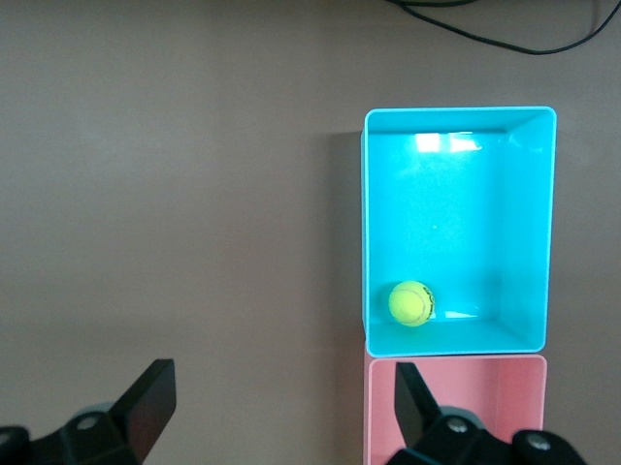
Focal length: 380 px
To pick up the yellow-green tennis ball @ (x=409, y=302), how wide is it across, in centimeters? 6.5 centimeters, roughly.
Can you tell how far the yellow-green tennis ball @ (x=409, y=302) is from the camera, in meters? 0.536 meters or so.
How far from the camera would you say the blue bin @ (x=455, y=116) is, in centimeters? Estimated at 49.7 centimeters.
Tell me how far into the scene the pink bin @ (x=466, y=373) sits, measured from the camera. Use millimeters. I'd say 604 millimeters.
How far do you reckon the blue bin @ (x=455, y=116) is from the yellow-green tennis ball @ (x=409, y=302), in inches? Straight line: 10.3 inches.
